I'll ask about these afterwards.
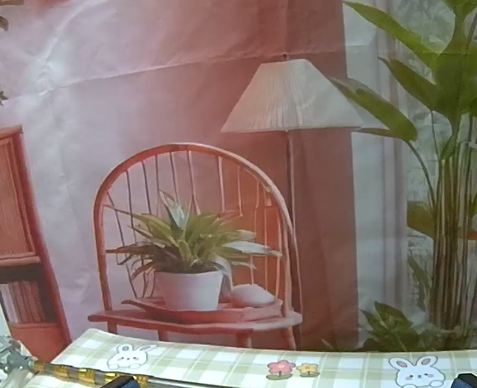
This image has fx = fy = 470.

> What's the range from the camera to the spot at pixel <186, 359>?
720 millimeters, roughly.
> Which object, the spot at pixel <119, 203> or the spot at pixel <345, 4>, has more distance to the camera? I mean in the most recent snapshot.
the spot at pixel <119, 203>
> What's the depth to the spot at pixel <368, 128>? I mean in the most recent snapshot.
The depth is 783 millimeters.
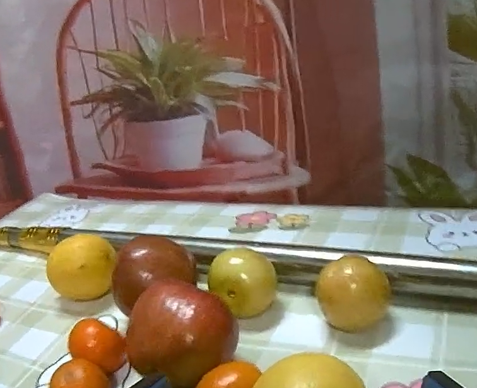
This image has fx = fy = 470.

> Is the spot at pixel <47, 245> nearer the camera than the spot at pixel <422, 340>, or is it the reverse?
It looks like the spot at pixel <422, 340> is nearer.
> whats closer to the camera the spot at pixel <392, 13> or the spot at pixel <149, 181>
Pretty sure it's the spot at pixel <392, 13>.
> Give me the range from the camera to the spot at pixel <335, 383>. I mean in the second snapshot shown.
That's 181 millimeters.
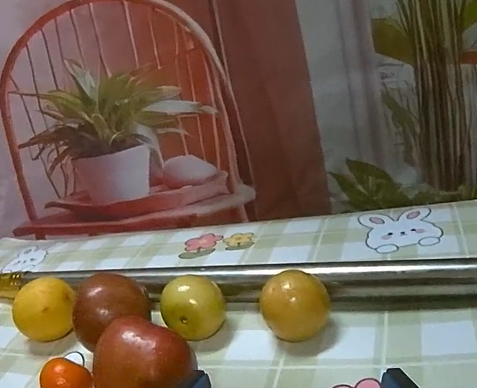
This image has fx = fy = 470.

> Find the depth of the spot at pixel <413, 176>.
About 649 millimeters.
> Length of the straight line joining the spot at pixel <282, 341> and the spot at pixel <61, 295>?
Estimated: 188 millimeters.
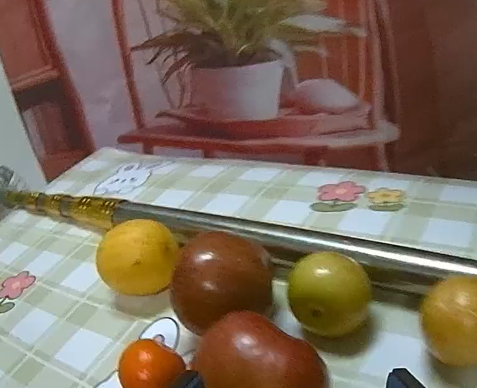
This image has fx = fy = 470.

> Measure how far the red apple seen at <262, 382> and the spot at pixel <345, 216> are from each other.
Somewhere around 210 millimeters.
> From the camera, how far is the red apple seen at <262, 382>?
It's roughly 181 millimeters from the lens.
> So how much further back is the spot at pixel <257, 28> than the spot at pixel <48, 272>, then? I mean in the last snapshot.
Something like 205 millimeters.
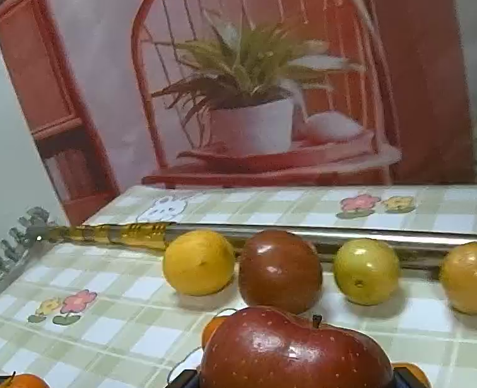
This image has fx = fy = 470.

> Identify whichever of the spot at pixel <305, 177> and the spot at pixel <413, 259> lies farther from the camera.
It's the spot at pixel <305, 177>.
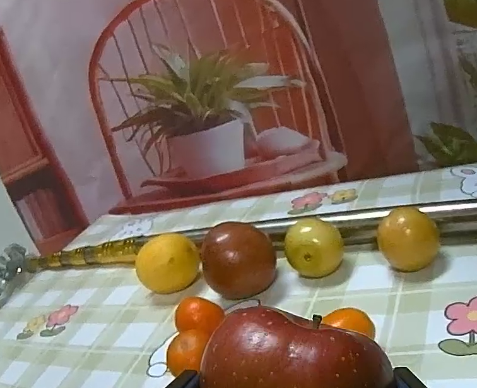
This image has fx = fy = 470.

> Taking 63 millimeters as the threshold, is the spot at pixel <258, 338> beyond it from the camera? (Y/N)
Y
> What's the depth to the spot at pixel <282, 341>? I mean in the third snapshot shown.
Estimated at 311 millimeters.
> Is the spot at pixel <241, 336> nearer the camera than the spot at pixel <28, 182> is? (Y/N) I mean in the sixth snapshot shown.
Y
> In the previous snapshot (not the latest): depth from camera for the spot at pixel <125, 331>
The camera is 382 millimeters from the spot at pixel <125, 331>.
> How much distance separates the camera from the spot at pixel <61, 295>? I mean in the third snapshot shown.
Its depth is about 370 millimeters.
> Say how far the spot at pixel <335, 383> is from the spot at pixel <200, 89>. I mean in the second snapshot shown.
approx 572 millimeters
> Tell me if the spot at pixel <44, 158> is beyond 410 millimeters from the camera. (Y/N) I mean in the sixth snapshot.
Y
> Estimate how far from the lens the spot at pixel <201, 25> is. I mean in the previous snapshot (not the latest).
Its depth is about 702 millimeters.
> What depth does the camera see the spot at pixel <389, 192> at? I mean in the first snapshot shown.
Depth: 800 millimeters.
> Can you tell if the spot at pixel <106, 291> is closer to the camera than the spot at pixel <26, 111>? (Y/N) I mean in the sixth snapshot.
Y
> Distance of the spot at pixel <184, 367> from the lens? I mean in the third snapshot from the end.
241 millimeters.
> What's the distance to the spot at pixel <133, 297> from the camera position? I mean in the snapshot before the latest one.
Somewhere near 430 millimeters.
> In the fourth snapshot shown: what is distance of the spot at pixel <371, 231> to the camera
342 millimeters or so.
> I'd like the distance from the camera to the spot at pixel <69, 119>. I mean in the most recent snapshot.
It's about 866 millimeters away.
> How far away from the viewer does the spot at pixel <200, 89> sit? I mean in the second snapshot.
The camera is 693 millimeters from the spot at pixel <200, 89>.
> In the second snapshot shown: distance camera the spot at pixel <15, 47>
About 762 millimeters.
